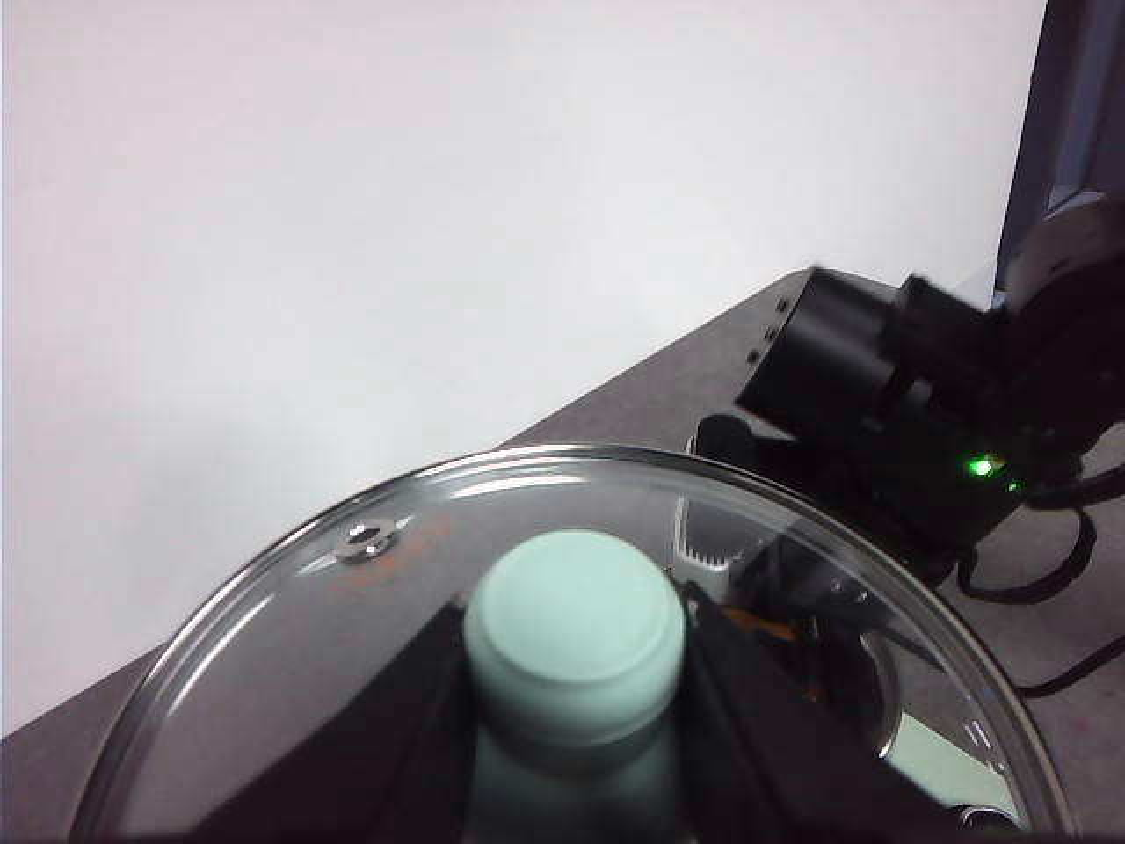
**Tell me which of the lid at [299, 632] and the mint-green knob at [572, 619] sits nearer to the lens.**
the mint-green knob

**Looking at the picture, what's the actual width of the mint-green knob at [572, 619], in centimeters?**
2.8 cm

